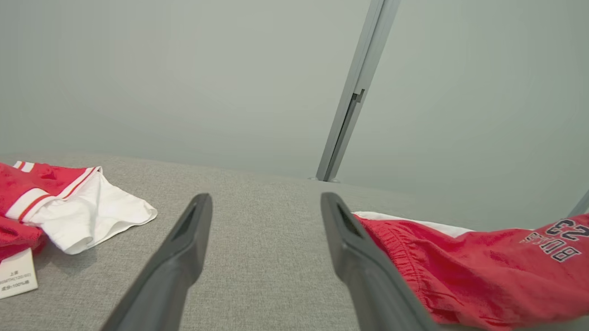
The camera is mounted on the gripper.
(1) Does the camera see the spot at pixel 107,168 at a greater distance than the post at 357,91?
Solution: no
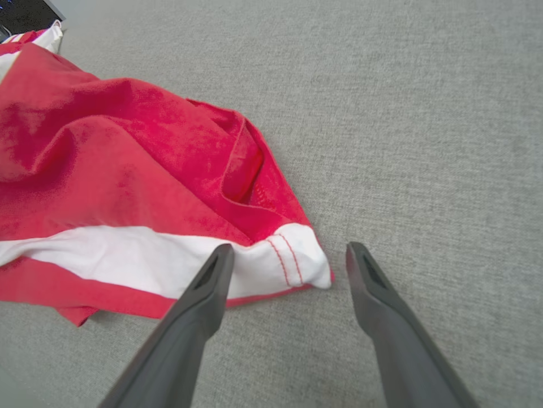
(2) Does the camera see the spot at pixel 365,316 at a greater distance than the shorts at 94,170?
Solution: no
